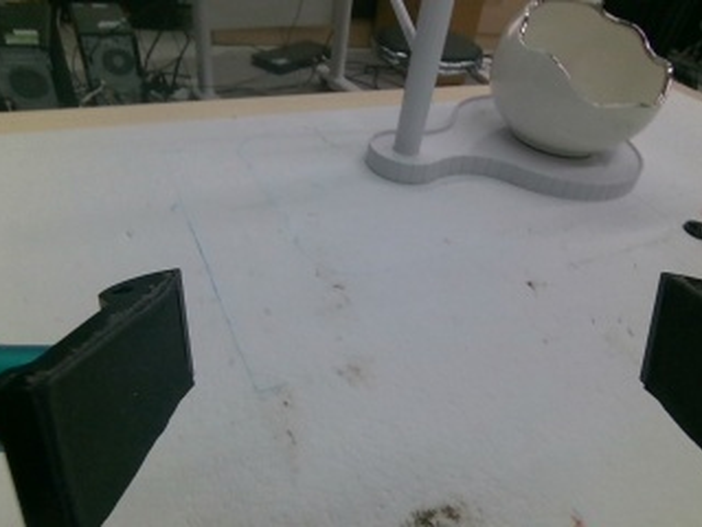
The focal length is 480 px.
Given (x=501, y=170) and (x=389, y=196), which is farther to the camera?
(x=501, y=170)

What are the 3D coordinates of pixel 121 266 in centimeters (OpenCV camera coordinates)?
(-11.9, 0.2, 25.1)

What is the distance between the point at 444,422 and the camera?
20.2 cm

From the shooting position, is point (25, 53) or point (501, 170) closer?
point (501, 170)

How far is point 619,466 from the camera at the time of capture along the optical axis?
195mm

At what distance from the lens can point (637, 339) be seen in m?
0.254

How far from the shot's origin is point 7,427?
2.12 inches

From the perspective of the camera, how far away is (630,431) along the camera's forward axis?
20.9 cm

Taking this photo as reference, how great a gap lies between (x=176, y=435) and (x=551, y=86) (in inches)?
12.73

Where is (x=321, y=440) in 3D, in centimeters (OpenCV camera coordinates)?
(-1.2, 7.1, 19.1)

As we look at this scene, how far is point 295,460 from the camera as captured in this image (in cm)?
18.3

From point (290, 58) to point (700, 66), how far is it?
2407 millimetres

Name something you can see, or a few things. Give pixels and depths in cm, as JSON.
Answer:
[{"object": "white egg-shaped bowl", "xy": [586, 75], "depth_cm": 41.4}]

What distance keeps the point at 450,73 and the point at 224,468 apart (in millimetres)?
1232

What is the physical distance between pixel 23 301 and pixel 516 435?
0.759 ft

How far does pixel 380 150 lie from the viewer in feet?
1.154

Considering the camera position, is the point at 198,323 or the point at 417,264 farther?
the point at 417,264

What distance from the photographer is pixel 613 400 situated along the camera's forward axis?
0.221 meters
